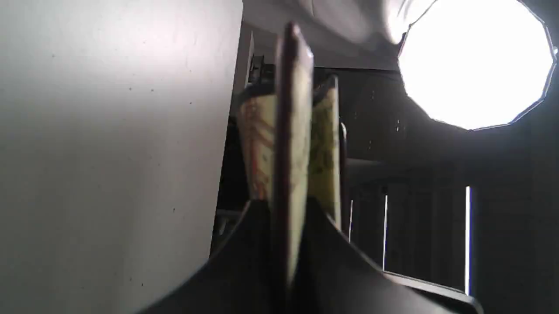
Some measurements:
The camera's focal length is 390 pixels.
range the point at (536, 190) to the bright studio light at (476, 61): 1.64 metres
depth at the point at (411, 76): 2.86 metres
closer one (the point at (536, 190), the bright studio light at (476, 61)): the bright studio light at (476, 61)
